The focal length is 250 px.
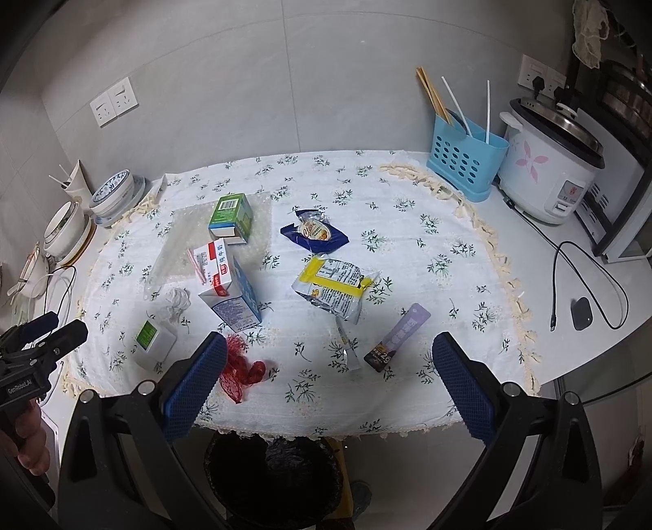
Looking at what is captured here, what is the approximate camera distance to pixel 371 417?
245 millimetres

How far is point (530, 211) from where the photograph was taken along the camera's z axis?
0.39m

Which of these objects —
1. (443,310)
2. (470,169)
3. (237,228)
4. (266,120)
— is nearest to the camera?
(443,310)

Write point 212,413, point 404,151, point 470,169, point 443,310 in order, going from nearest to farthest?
point 212,413 → point 443,310 → point 470,169 → point 404,151

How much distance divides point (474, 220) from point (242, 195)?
1.339 ft

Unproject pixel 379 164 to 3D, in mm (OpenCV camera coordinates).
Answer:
(104, -222, 514)

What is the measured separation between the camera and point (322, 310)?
0.33 m

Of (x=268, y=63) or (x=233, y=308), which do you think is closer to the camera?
(x=233, y=308)

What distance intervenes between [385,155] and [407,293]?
359 millimetres

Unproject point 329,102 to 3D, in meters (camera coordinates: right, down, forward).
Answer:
(-0.005, -0.348, 0.455)

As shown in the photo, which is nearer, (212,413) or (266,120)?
(212,413)

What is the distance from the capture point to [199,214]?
1.467 ft

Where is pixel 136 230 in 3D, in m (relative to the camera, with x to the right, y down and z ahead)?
(-0.456, -0.081, 0.449)

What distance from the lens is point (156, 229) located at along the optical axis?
44.6 cm

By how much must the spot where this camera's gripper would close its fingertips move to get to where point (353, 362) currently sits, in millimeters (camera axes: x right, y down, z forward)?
(25, 79, 157)

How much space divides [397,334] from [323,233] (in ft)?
0.61

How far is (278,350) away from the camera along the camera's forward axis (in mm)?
299

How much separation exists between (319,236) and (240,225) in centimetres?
12.8

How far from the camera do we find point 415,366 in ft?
0.90

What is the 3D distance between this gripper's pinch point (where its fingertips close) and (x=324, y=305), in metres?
0.19

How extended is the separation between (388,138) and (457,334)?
453 millimetres

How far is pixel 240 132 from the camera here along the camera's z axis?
49.9 cm

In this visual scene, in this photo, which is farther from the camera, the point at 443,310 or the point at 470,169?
the point at 470,169

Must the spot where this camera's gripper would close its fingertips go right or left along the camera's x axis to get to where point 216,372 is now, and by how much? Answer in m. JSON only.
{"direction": "left", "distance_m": 0.051}

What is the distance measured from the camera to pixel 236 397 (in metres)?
0.26

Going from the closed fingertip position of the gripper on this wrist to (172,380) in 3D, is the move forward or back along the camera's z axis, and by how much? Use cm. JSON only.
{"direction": "back", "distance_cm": 6.2}

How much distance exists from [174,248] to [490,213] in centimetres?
62.2
